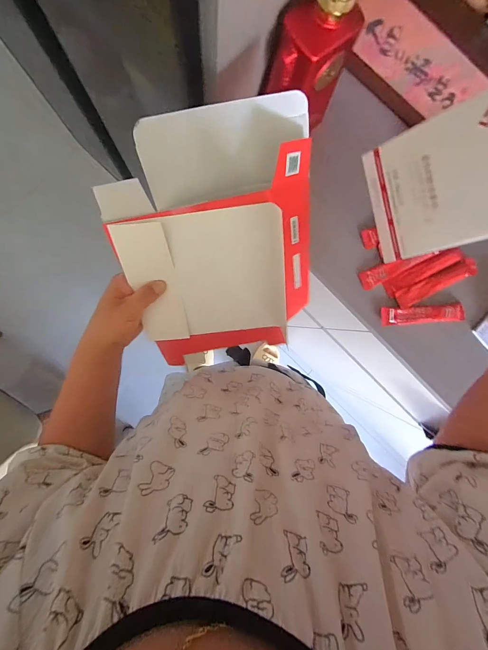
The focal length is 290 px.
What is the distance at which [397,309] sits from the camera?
1.514ft

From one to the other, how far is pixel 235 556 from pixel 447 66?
0.595m

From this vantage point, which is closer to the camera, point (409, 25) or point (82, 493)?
point (82, 493)

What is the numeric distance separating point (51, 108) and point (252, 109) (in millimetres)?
1162

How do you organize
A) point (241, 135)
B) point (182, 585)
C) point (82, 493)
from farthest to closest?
1. point (241, 135)
2. point (82, 493)
3. point (182, 585)

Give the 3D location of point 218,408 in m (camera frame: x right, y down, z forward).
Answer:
(-0.029, 0.094, 0.323)

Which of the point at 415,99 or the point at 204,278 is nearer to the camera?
the point at 204,278

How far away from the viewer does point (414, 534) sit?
216 millimetres

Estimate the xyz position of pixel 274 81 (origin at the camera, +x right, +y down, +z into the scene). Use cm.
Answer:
(3.8, -30.2, 35.6)

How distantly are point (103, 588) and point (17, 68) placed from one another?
1342 millimetres

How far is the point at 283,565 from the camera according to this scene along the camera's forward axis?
184mm

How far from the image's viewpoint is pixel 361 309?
1.499ft

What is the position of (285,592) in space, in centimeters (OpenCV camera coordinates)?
(2.5, 16.0, 17.2)

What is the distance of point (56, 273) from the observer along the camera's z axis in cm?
171.9

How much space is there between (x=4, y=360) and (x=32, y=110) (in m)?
1.281

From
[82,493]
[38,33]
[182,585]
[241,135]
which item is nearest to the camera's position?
[182,585]

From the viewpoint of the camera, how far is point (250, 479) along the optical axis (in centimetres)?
22.9

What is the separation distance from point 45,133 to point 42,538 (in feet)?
4.432

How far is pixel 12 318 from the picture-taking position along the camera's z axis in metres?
1.603

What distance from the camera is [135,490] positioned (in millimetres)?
210

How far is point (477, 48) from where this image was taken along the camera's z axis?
37.0cm

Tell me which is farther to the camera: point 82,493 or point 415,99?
point 415,99

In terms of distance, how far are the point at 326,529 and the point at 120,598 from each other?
5.49 inches
